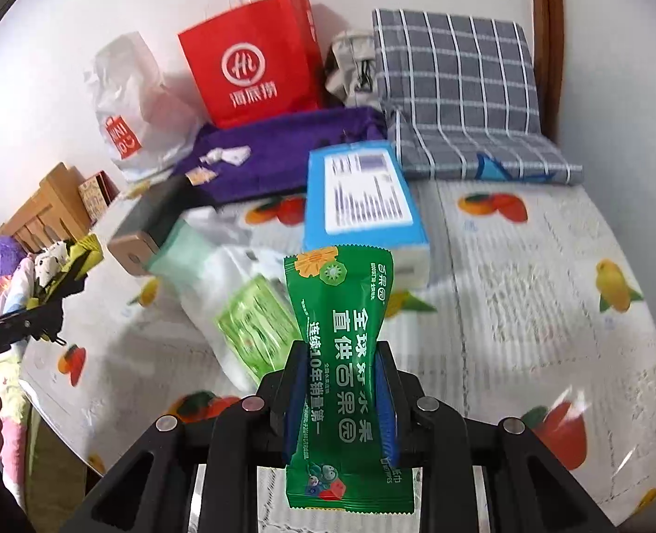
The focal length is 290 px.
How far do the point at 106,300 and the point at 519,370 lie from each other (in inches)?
18.05

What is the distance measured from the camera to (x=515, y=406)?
0.15 meters

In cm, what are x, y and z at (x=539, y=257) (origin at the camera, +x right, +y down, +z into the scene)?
(20.2, -1.1, 22.0)

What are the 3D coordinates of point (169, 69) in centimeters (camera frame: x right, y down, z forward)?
(-38.9, -47.9, 49.4)

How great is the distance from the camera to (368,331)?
0.378ft

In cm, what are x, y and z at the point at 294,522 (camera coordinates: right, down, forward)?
(-2.4, 16.2, 12.8)

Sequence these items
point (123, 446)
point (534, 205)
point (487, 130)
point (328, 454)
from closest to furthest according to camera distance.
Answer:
point (328, 454) < point (123, 446) < point (534, 205) < point (487, 130)

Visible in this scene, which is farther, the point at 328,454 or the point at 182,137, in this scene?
the point at 182,137

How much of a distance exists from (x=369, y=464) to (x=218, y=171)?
46.0 centimetres

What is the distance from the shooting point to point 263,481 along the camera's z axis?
150 mm

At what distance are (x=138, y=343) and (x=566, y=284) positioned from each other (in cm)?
42.3

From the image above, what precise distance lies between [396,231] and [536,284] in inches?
5.54

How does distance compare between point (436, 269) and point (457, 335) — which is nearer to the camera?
point (457, 335)

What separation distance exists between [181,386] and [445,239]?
10.82 inches

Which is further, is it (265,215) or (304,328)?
(265,215)

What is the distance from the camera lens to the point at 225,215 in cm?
35.5

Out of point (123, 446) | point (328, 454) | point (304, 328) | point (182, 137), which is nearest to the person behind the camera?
point (328, 454)

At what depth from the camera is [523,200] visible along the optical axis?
0.27m

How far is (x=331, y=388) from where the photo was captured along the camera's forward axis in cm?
10.7

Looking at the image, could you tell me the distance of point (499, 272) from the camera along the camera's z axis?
220mm

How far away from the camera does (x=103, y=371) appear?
0.23 m

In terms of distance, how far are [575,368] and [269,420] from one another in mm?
220

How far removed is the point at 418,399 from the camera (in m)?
0.08
